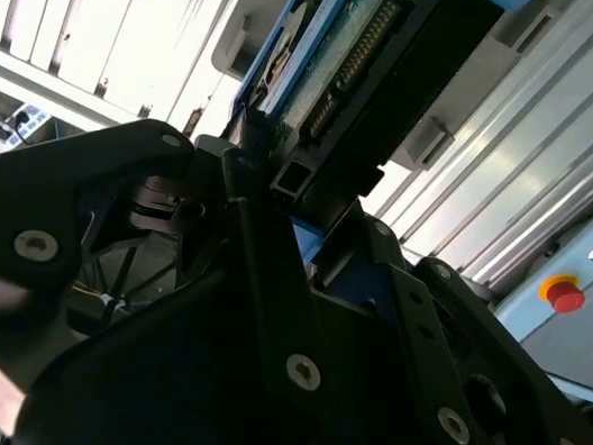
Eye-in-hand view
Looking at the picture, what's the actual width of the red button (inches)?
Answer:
1.1
